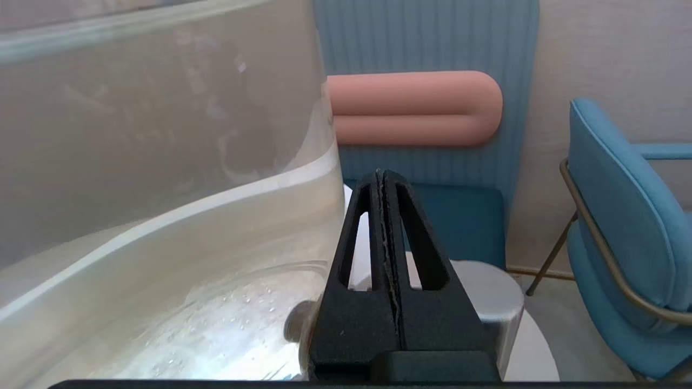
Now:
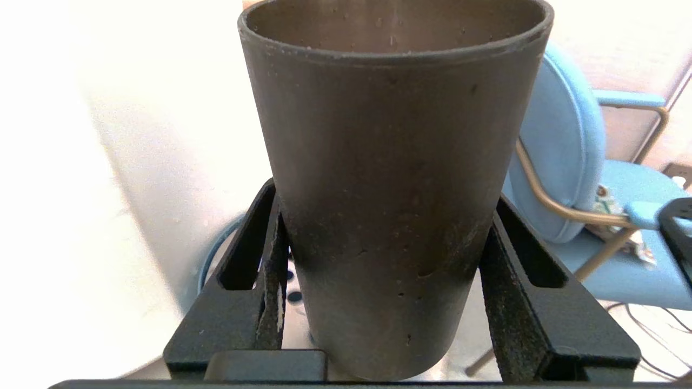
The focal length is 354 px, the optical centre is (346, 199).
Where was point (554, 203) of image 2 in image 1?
[644, 301]
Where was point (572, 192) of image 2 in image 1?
[664, 293]
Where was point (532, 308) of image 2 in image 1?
on the gripper
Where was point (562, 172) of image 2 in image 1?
[649, 273]
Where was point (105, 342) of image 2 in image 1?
out of view
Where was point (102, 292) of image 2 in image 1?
out of view
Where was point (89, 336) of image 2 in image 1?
out of view
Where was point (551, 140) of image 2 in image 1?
[631, 238]
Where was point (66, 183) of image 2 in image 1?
out of view
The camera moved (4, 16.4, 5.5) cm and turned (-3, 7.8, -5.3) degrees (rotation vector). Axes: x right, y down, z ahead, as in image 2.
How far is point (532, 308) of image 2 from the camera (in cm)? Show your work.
Match in image 1: it moves with the camera, so can't triangulate
Estimated depth ≈ 8.4 cm
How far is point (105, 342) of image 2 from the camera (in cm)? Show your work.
Match in image 1: out of view, so can't triangulate
Estimated depth ≈ 16.2 cm
